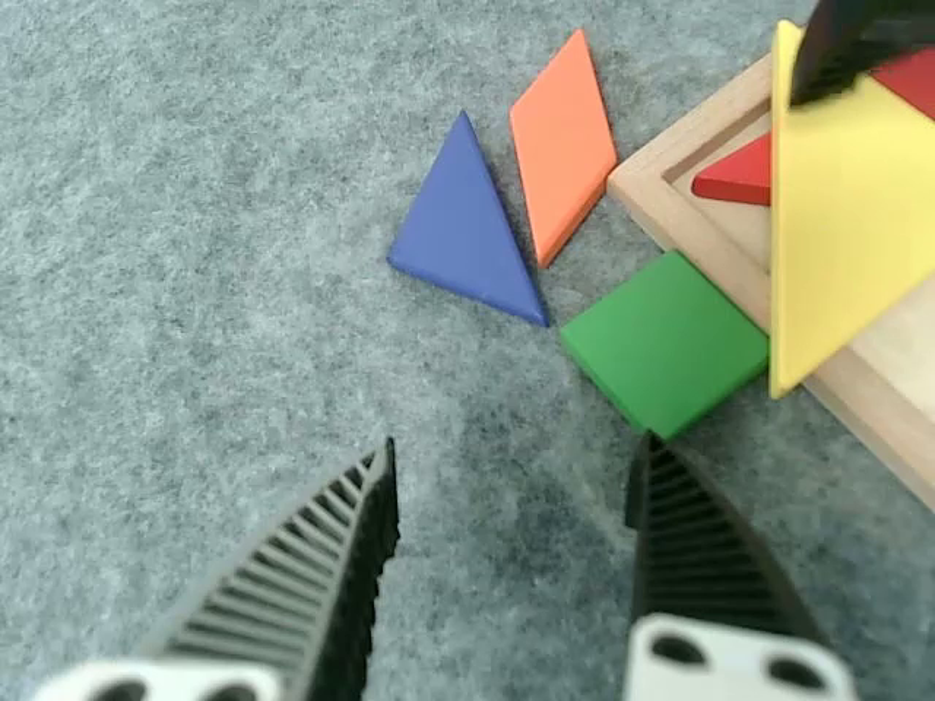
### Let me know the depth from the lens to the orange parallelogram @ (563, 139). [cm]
Roughly 17.6 centimetres.

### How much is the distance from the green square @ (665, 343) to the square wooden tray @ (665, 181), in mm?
roughly 46 millimetres

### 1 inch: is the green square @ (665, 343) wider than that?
Yep

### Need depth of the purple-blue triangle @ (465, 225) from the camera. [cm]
It's 17.4 centimetres away.

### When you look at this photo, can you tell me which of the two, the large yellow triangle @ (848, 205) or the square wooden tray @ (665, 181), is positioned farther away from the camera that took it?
The square wooden tray is further.

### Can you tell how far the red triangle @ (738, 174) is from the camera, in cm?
Roughly 16.4 centimetres.

